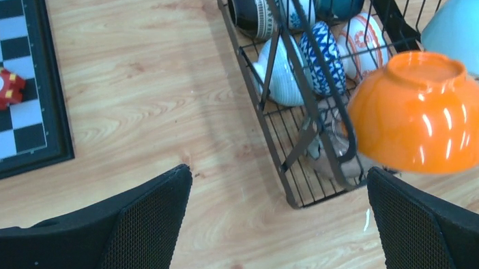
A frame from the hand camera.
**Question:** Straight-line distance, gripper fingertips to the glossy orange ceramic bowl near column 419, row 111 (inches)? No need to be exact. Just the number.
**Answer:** 4

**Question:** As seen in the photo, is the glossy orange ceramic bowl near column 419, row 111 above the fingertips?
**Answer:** yes

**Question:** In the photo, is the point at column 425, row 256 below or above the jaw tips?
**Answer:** below

